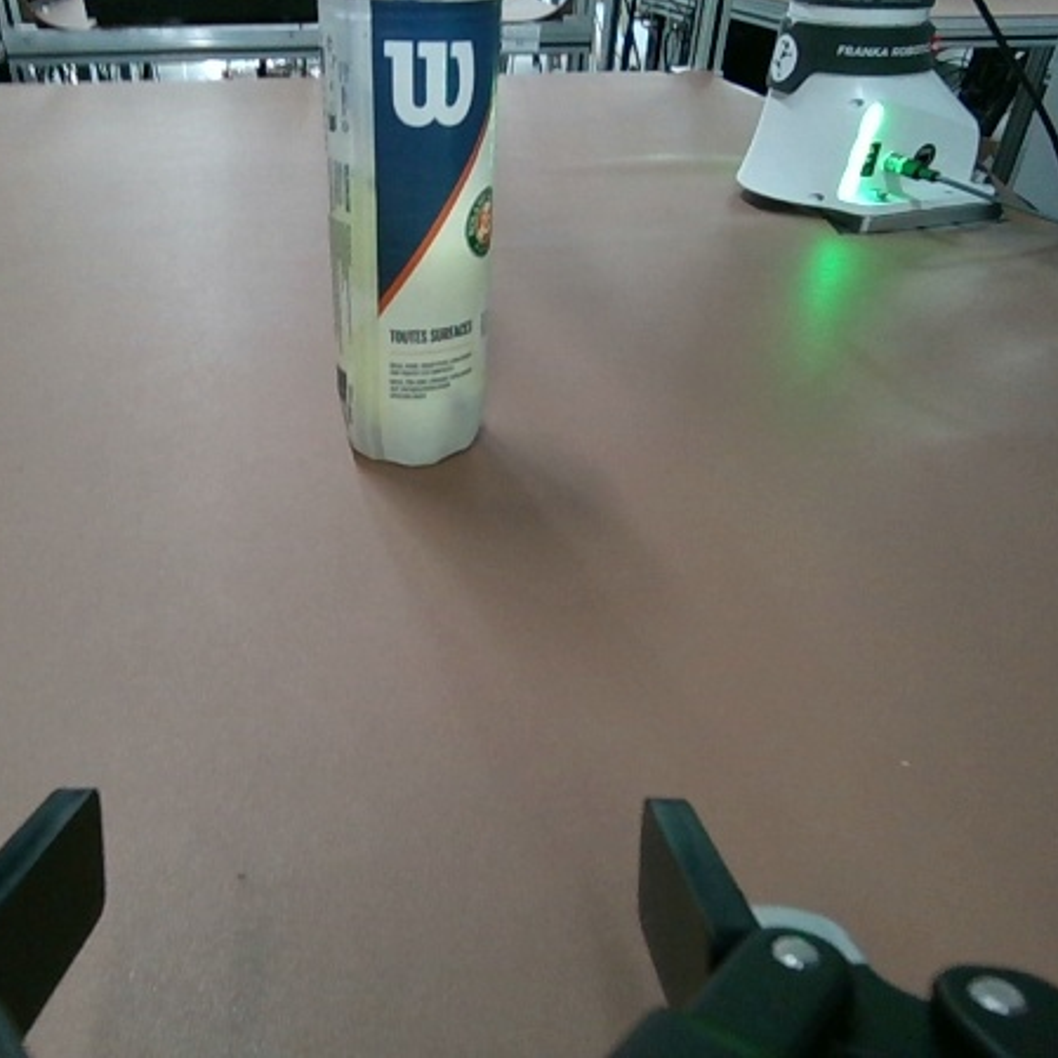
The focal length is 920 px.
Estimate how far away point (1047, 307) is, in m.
0.623
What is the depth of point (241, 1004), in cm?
23.5
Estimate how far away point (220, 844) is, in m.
0.274
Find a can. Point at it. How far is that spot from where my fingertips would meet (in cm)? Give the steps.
Where the fingertips would meet: pixel (371, 848), depth: about 16.4 cm
Can: pixel (408, 34), depth: about 33.9 cm
Forward = object depth - fingertip depth = 33.9 - 16.4 = 17.5 cm
Right of the fingertips: about 0.3 cm
Down from the fingertips: about -23.7 cm
Straight-line distance = sqrt(forward^2 + right^2 + down^2) = sqrt(17.5^2 + 0.3^2 + (-23.7)^2) = 29.5 cm
